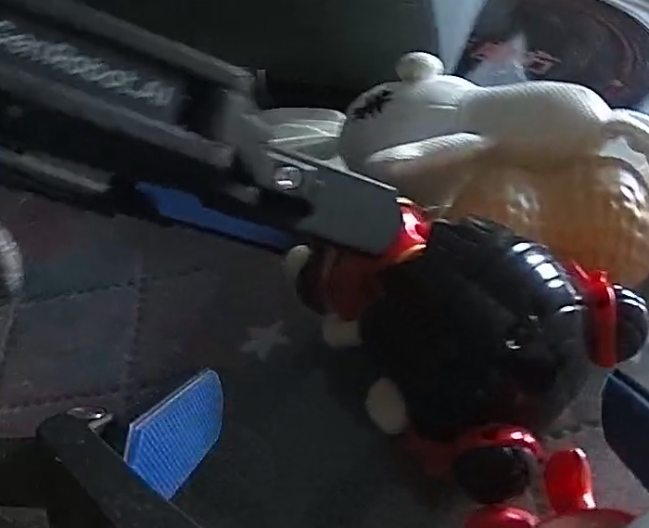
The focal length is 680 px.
### What distance separates point 57,14 from the camera in inches?
4.2 in

### is there a doll here
yes

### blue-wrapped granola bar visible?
no

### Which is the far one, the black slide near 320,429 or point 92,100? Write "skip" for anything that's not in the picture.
skip

